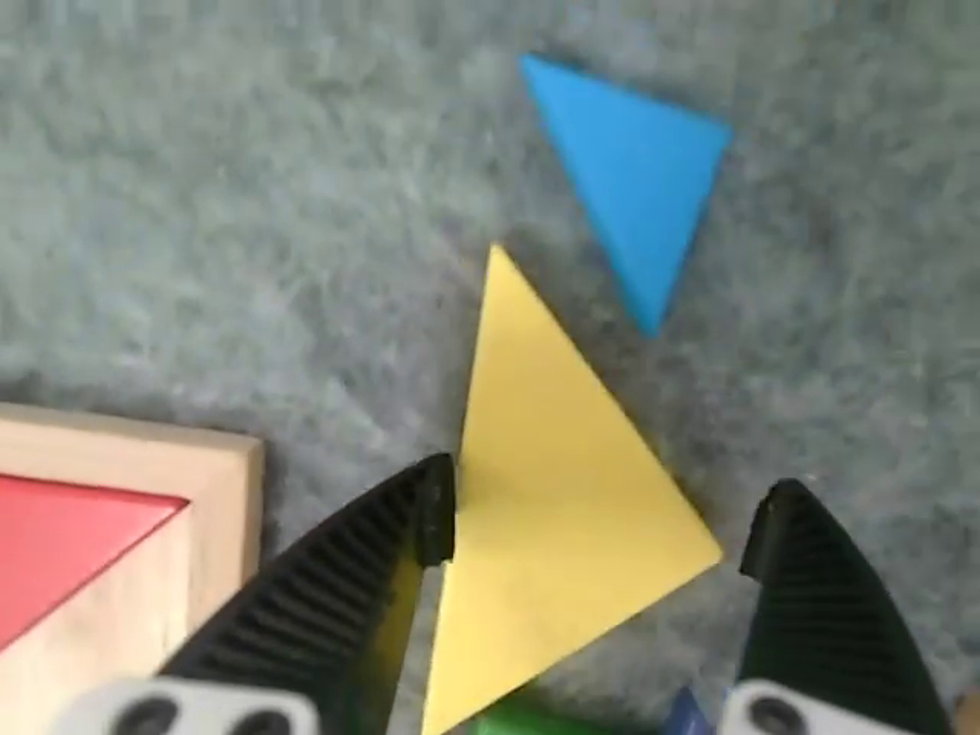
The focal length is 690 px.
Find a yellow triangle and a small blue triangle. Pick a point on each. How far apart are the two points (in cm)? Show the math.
Yellow triangle: pixel (576, 532), depth ≈ 12.6 cm
Small blue triangle: pixel (640, 156), depth ≈ 11.1 cm
Difference in the image plane ≈ 6.5 cm
Depth difference = 12.6 − 11.1 = 1.5 cm
Straight-line distance = √(difference in the image plane² + depth difference²) = √(6.5² + 1.5²) = 6.7 cm
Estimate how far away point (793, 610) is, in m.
0.09
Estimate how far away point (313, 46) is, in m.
0.12
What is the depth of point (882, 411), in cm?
12.6
